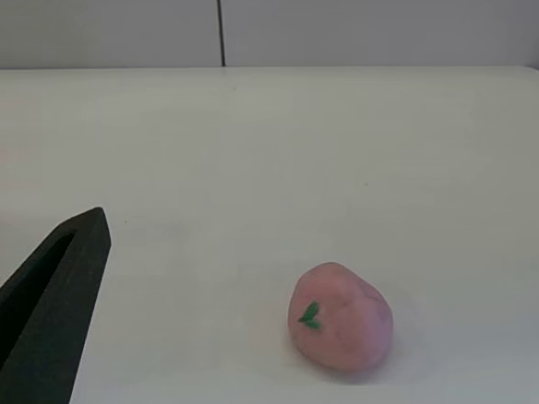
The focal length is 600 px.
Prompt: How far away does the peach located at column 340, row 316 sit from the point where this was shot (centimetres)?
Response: 33.2 cm.

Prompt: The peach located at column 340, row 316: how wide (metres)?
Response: 0.065 m.

